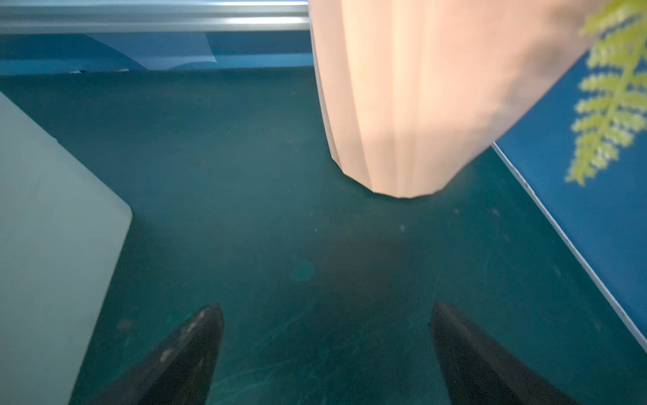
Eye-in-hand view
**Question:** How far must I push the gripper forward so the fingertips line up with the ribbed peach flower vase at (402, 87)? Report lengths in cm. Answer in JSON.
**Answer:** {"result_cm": 8}

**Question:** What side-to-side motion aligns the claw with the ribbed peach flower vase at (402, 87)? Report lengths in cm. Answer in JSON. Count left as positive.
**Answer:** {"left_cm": -4}

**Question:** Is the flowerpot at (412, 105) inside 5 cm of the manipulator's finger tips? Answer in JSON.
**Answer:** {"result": false}

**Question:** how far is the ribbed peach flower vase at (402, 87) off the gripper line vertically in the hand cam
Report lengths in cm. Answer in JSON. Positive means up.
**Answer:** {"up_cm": 8}

